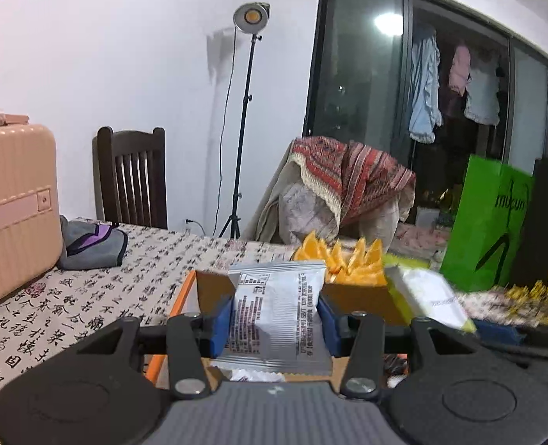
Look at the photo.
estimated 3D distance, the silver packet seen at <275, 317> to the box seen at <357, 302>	24.7 cm
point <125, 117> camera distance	79.7 cm
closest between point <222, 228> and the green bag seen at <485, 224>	The green bag seen at <485, 224>
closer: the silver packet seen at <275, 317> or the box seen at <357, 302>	The silver packet
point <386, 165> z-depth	108.1 cm
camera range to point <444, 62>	208.9 cm
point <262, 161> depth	173.4 cm
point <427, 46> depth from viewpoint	201.9 cm
